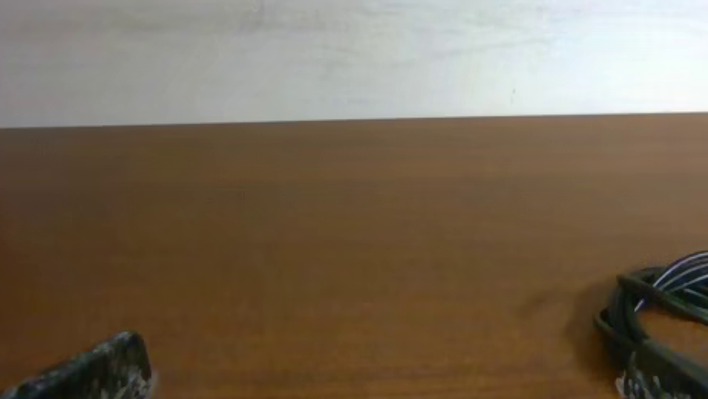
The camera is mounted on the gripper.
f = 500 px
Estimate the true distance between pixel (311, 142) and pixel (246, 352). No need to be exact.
30cm.
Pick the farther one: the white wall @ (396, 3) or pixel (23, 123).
Pixel (23, 123).
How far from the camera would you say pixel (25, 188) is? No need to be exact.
53cm.
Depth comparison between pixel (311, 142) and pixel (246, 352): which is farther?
Pixel (311, 142).
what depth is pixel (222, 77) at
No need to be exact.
61cm.
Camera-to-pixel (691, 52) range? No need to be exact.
54cm.
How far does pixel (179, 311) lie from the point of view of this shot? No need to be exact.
36cm.
